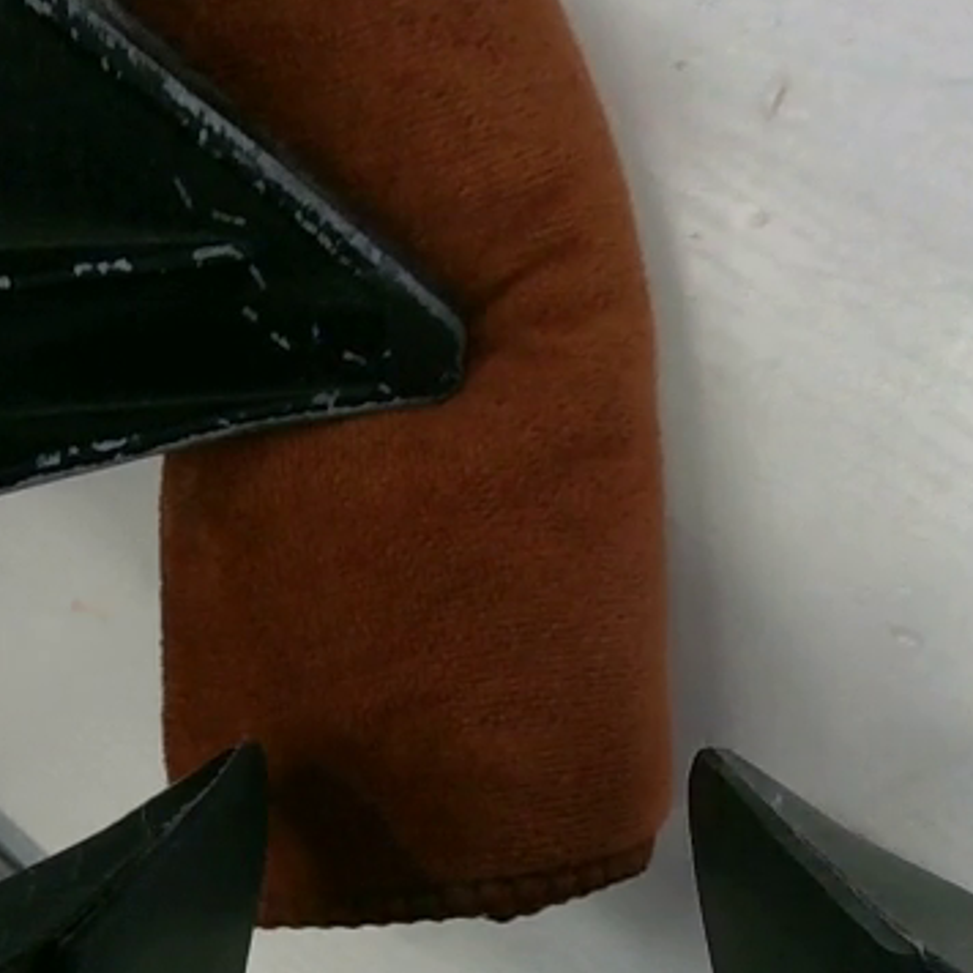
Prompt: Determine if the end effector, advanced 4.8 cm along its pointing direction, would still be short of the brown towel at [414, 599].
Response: no

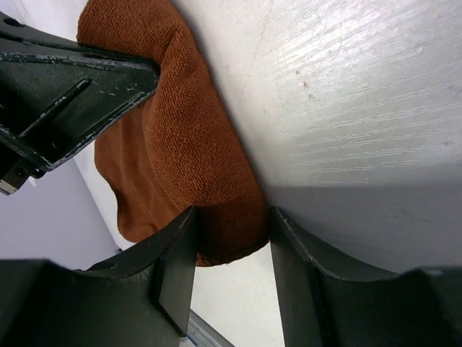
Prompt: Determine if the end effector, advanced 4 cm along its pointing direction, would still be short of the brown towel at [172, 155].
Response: no

